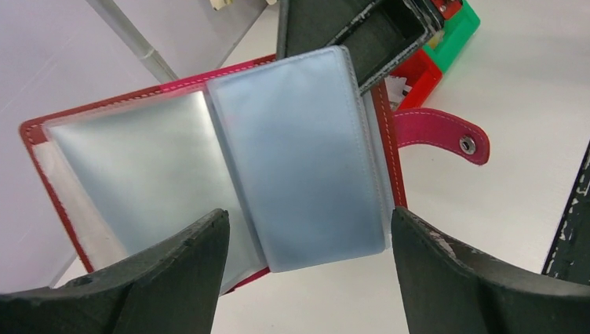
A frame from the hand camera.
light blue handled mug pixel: not in view
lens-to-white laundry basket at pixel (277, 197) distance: white laundry basket not visible
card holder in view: yep
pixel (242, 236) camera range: 15.1 centimeters
